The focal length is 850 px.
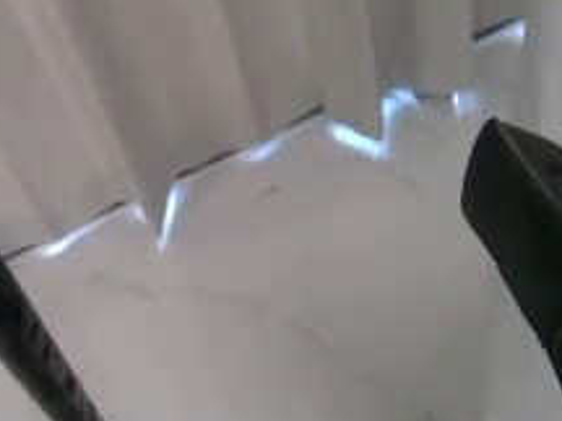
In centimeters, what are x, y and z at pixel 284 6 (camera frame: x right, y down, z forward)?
(0.1, -31.6, 132.7)

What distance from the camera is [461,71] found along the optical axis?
1.49 meters

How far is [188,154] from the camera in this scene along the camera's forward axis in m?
1.47

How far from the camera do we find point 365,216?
4.721ft

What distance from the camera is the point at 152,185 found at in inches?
54.88

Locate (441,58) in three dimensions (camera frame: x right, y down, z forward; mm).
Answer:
(251, -251, 1468)

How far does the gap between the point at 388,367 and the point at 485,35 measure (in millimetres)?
611

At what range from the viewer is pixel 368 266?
1.38 m

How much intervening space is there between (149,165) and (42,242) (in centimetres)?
24.9

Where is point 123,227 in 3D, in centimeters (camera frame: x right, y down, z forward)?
(-28.0, 3.2, 147.2)

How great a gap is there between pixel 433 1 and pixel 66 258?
738 mm

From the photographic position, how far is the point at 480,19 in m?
1.48

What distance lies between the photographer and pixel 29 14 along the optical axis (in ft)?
3.64

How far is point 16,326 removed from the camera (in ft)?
1.67

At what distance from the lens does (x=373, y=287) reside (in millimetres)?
1359

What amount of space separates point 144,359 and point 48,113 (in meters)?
0.42
